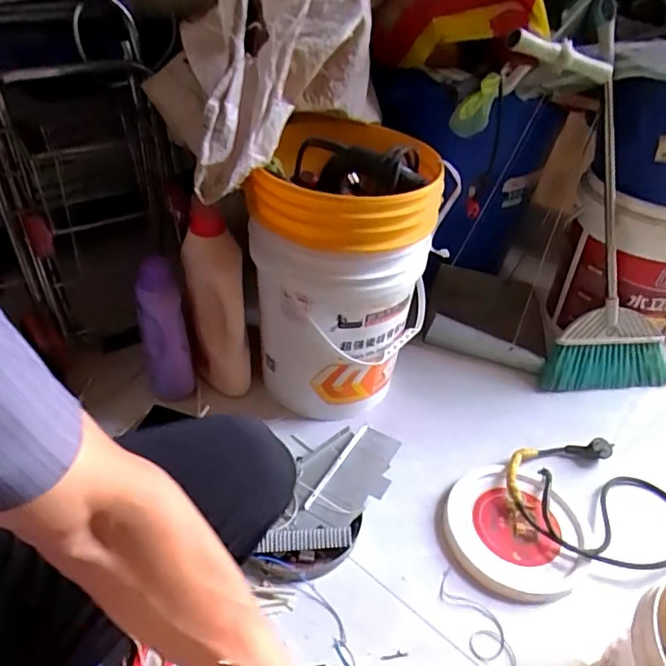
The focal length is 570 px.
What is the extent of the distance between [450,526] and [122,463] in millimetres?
666

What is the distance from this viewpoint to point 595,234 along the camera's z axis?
115.7cm

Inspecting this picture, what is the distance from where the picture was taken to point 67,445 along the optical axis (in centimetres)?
30.6

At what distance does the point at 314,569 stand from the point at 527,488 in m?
0.39

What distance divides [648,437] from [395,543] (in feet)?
3.38

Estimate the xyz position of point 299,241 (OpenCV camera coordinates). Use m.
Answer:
(-0.049, -0.135, 0.832)

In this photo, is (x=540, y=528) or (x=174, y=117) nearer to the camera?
(x=174, y=117)

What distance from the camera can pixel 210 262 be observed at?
3.151 ft

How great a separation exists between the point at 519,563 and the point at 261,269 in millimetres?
598

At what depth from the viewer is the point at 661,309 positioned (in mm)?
1181

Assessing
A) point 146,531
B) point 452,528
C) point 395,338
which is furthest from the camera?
point 395,338

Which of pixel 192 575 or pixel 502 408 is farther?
pixel 502 408

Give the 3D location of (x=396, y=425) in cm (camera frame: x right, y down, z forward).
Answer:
(12.8, 18.7, 114.3)

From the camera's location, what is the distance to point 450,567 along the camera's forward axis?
2.834ft

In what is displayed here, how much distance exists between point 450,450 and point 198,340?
540mm

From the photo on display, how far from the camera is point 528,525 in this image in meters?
0.90

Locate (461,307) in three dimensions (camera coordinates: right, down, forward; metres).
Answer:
(0.311, -0.062, 1.370)

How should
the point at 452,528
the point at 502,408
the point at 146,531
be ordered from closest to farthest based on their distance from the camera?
the point at 146,531 < the point at 452,528 < the point at 502,408

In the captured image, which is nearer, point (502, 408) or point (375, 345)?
point (375, 345)

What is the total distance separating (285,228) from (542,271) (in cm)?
77.0

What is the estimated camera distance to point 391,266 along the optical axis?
84.2 cm

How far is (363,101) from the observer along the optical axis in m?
0.97

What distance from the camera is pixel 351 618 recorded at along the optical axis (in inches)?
31.03
